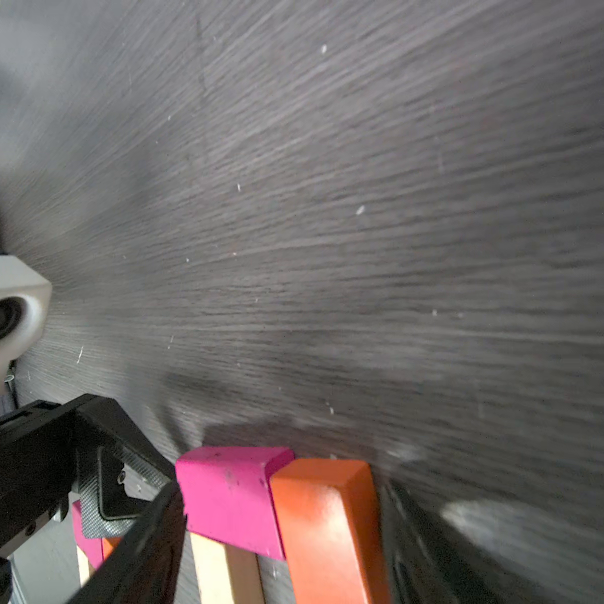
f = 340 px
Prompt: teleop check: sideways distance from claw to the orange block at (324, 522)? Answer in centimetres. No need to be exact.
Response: 1 centimeter right.

